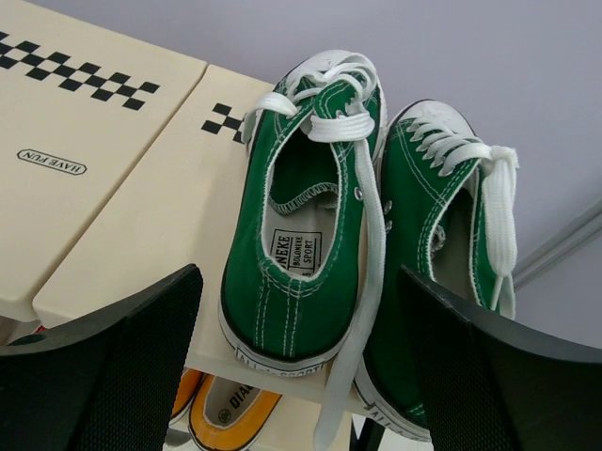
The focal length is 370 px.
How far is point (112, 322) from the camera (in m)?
0.083
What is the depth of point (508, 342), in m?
0.070
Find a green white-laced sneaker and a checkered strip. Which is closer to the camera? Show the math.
Green white-laced sneaker: at (314, 132), depth ≈ 16.2 cm
Checkered strip: at (22, 54), depth ≈ 27.5 cm
Depths: 16.2 < 27.5
Answer: green white-laced sneaker
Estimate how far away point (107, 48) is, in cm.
30.4
